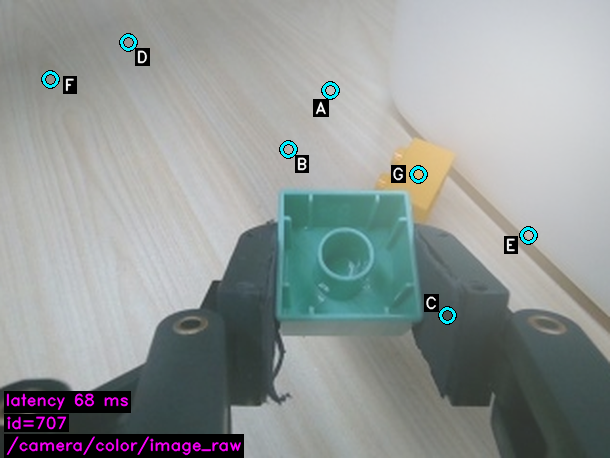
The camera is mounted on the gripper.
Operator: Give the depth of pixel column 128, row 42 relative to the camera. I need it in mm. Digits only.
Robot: 267
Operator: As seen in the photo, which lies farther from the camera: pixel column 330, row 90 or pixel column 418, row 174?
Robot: pixel column 330, row 90
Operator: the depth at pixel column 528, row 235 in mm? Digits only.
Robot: 169
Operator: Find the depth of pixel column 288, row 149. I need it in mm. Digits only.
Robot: 216
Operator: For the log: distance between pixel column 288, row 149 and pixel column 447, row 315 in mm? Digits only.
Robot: 154
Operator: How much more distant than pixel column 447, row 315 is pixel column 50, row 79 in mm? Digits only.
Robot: 175
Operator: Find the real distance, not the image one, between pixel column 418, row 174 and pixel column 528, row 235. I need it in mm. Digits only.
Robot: 53
